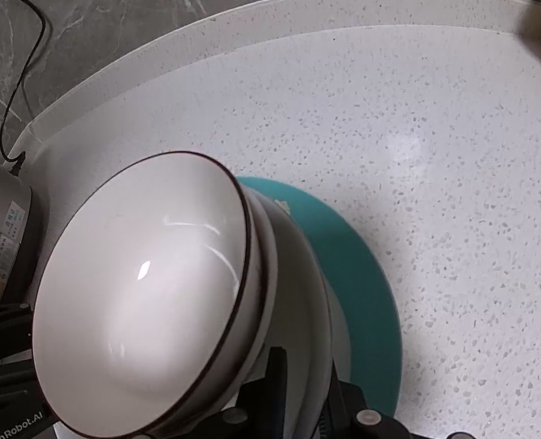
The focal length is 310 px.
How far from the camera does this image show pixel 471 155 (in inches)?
7.53

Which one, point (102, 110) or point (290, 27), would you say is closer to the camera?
point (290, 27)

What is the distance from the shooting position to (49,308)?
122 mm

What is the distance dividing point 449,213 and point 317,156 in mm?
105

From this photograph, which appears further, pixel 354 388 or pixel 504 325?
pixel 504 325

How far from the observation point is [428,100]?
0.761 ft

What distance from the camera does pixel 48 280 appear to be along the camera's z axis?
12.6 centimetres

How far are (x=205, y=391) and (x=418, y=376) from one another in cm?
11.7

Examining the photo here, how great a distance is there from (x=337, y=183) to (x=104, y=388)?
7.46 inches

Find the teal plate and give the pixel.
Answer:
(372, 282)

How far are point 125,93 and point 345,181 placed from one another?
1.382ft

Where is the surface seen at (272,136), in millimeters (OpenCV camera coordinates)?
(1, -72, 260)

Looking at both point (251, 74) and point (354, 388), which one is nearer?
point (354, 388)

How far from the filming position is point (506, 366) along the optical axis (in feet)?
0.387

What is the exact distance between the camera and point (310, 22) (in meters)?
0.335

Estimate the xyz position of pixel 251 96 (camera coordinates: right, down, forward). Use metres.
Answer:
(-0.021, -0.130, 0.306)

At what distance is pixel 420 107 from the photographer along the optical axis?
0.752 ft

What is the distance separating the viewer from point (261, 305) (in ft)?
0.320

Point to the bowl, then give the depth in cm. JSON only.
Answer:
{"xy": [140, 282], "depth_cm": 14.6}
